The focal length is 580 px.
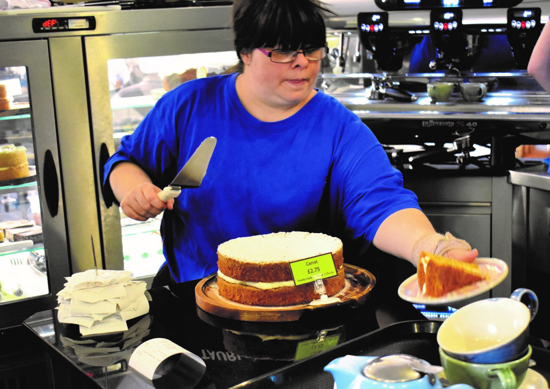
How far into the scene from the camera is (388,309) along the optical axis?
1273mm

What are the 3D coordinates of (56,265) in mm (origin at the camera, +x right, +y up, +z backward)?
(-1037, -338, -2777)

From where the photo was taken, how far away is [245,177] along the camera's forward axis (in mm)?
1832

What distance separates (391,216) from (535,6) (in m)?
1.92

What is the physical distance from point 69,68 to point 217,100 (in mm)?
1114

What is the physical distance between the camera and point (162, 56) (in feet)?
9.73

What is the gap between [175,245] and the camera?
1.96m

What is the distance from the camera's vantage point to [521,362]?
0.77 metres

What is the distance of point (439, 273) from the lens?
101 centimetres

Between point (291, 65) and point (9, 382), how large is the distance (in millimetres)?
2002

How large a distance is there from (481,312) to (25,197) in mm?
2473

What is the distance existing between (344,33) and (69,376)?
2443 millimetres

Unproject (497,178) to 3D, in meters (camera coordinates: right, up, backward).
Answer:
(1.06, 0.08, -2.78)

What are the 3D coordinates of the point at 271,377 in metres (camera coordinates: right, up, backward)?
(-0.01, -0.31, -0.99)

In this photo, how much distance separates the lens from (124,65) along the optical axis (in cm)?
291

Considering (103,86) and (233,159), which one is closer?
(233,159)

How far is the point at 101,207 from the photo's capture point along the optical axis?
2811 mm

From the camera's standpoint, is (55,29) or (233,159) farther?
(55,29)

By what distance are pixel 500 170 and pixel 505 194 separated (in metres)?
0.12

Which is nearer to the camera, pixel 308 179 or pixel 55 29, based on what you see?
pixel 308 179

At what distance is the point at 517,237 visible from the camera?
279 centimetres
